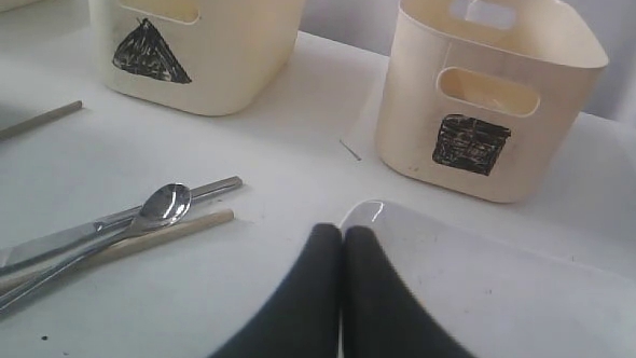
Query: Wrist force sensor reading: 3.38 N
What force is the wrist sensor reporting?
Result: The wrist sensor is reporting 3.38 N.
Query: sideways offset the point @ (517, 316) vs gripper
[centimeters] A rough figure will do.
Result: The left-right offset of the point @ (517, 316) with respect to the end effector is 12 cm to the right.
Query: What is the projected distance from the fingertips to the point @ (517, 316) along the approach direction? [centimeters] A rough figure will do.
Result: For the fingertips to be even with the point @ (517, 316), the arm must advance 20 cm.
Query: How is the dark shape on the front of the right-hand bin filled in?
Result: With black scribbled strokes
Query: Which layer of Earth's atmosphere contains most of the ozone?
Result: Most of the ozone is in the stratosphere.
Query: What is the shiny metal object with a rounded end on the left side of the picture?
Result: It is a metal spoon.
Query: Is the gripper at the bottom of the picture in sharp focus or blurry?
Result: Blurry
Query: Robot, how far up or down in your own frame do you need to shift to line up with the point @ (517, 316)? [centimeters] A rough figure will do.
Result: The up/down move of the end effector in its own frame that lines it up with the point @ (517, 316) is 19 cm down.
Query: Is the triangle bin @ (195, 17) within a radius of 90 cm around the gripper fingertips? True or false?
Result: true
